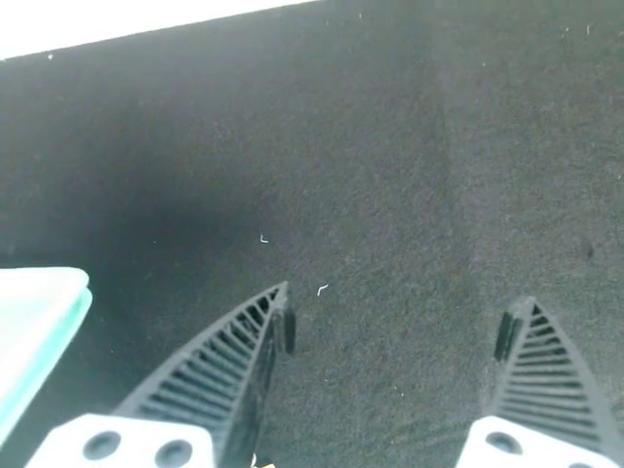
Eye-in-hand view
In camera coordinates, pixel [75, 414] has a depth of 0.297 meters.
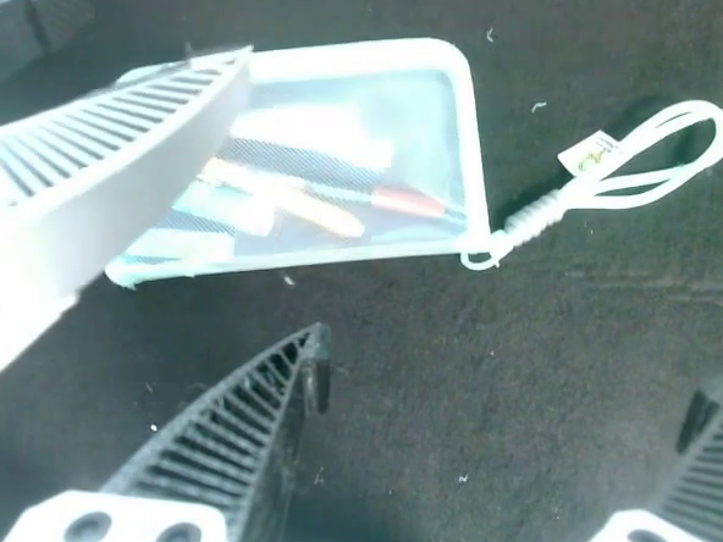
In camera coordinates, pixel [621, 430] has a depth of 0.300 meters.
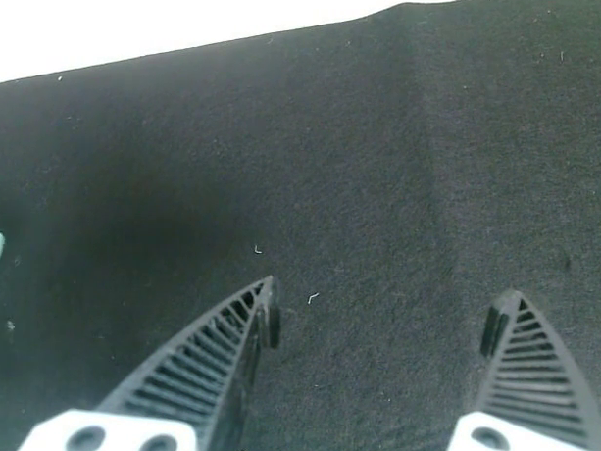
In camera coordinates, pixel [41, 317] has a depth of 0.331 meters.
